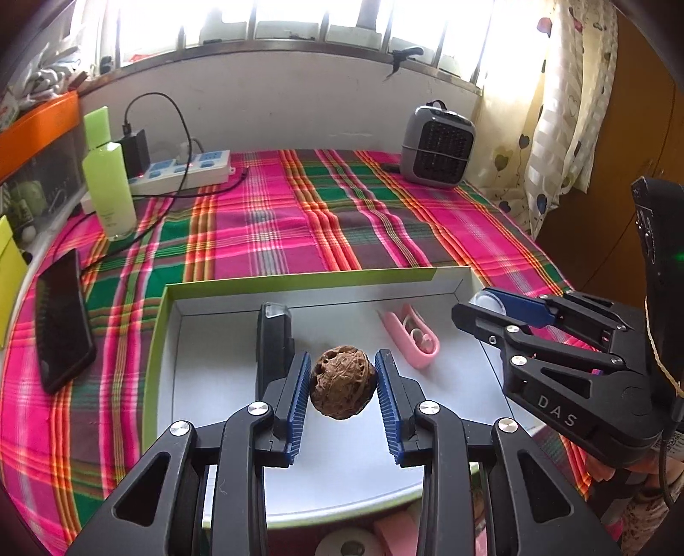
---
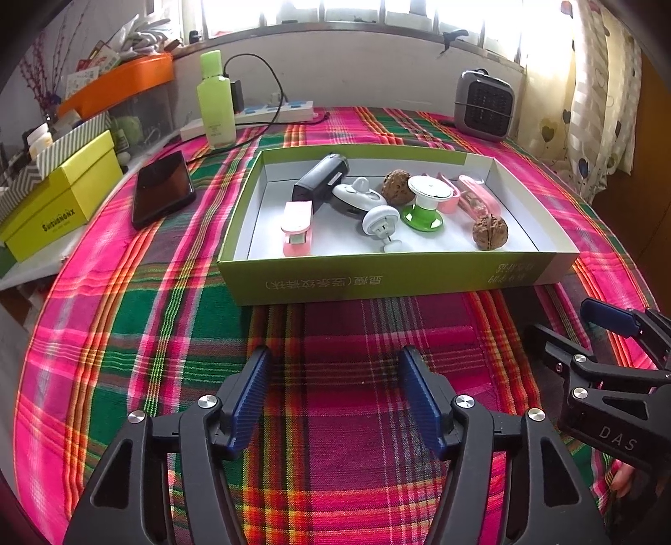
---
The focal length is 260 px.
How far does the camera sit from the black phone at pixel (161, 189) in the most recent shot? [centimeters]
Approx. 22.4 centimeters
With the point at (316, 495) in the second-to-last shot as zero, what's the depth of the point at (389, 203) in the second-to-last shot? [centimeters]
Approx. 21.9 centimeters
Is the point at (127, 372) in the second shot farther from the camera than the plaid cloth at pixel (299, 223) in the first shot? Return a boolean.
False
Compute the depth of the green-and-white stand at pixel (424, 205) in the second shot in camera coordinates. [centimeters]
Approx. 17.1 centimeters
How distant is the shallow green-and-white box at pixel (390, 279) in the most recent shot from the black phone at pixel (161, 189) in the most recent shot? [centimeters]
Approx. 26.0 centimeters
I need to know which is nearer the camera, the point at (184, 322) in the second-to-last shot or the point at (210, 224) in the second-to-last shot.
The point at (184, 322) in the second-to-last shot
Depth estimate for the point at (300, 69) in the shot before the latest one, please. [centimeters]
Approx. 37.2 centimeters
